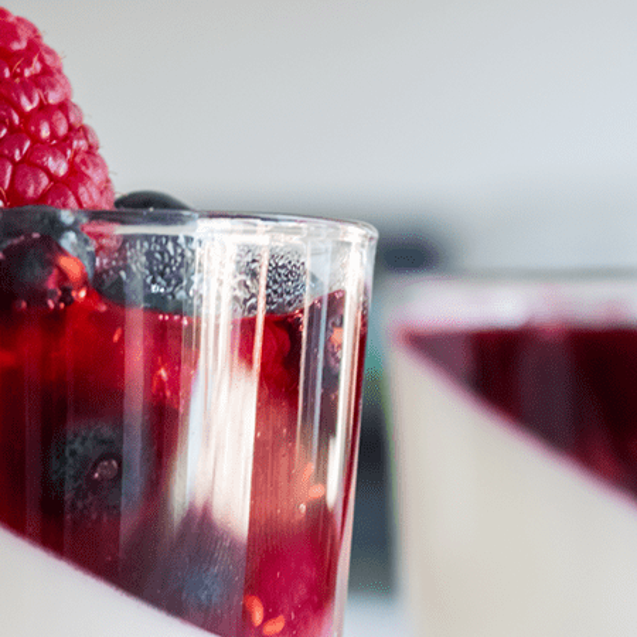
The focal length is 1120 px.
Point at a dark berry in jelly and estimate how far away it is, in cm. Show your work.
Position in the image: (96, 470)
Edges: (47, 481), (150, 459)
Apparent span = √((150 - 47)² + (481 - 459)²) = 105 px
Actual span ≈ 1.2 cm
Distance = focal length × actual span / apparent span = 1120 × 1.2 / 105 = 12.8 cm
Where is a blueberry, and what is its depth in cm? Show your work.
Position in the image: (198, 574)
Edges: (193, 623), (204, 511)
Apparent span = √((204 - 193)² + (623 - 511)²) = 113 px
Actual span ≈ 1.4 cm
Distance = focal length × actual span / apparent span = 1120 × 1.4 / 113 = 13.9 cm
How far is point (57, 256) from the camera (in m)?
0.130
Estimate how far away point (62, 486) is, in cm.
13.1
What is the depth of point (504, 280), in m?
0.160
